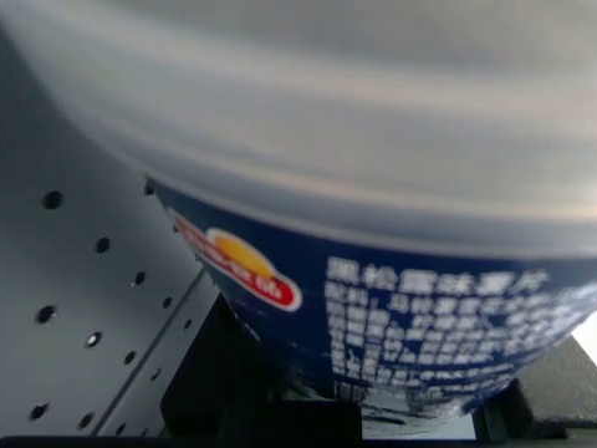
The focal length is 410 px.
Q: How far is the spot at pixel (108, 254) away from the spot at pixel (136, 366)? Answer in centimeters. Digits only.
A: 6.1
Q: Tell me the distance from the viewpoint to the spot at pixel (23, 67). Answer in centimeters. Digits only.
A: 9.6
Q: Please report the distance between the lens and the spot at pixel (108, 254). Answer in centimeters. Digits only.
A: 13.8
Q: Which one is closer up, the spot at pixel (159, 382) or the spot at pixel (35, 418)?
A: spot at pixel (35, 418)
